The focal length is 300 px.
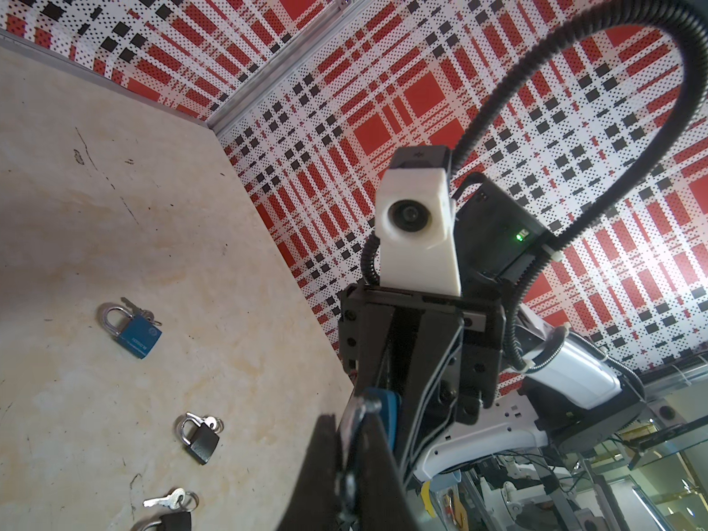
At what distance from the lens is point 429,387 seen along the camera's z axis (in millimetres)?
150

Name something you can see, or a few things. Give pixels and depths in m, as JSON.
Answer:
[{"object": "small key", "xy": [210, 421], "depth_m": 0.367}]

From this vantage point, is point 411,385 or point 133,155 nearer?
point 411,385

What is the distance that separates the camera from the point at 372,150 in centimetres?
73.0

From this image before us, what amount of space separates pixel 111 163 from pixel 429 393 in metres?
0.514

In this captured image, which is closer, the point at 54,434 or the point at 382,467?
the point at 382,467

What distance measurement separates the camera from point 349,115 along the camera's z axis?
2.392 ft

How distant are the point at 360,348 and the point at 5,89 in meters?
0.506

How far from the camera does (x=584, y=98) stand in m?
0.627

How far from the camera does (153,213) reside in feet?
1.464

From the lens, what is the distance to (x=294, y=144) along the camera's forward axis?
767mm

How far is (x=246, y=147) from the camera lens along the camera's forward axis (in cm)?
79.5

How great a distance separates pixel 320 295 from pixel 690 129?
0.848 metres

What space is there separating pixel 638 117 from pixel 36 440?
3.272 ft

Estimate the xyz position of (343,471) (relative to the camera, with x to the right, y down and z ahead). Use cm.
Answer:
(-0.3, 4.7, 7.3)

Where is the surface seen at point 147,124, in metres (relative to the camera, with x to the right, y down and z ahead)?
(-0.375, -0.239, 0.530)

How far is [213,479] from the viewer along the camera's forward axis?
1.123 feet

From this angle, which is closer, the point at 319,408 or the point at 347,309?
the point at 347,309
